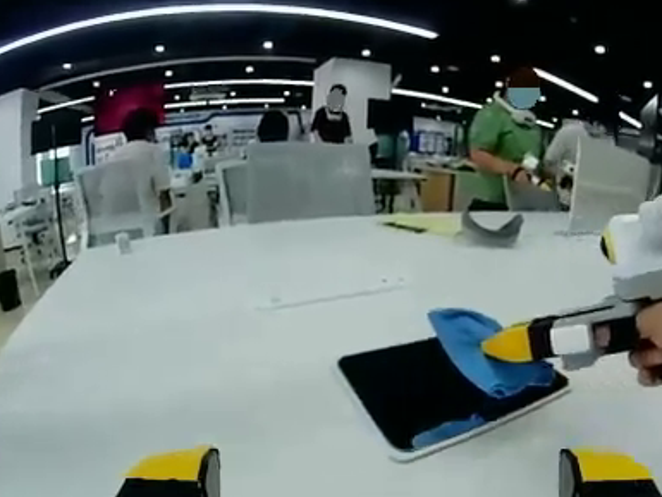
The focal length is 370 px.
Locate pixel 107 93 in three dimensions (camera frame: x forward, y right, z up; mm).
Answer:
(2325, -1814, 1271)

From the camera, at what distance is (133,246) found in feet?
3.065

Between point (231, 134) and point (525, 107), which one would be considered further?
point (231, 134)

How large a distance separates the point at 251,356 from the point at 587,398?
0.392 m

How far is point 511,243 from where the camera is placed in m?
0.903

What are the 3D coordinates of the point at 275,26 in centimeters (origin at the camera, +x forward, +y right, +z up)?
(461.0, -90.5, 326.1)

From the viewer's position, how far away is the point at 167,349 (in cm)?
42.4

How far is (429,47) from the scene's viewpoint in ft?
17.376

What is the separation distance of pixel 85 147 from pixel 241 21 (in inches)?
119.69

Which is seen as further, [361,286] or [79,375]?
[361,286]

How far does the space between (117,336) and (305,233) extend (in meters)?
0.617

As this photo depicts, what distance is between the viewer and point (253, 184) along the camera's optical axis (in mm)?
1151

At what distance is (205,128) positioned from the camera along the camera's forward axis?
6307mm

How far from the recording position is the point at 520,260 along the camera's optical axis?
78.2 cm

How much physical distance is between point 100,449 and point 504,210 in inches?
70.27

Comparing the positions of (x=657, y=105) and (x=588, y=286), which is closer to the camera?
(x=588, y=286)

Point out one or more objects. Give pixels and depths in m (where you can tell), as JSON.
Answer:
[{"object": "blue cleaning cloth", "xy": [471, 337], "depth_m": 0.292}, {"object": "white table", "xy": [238, 370], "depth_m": 0.386}, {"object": "yellow sheet", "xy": [429, 226], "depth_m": 1.076}, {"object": "dark mirror", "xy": [411, 387]}]

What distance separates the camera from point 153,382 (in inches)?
14.09
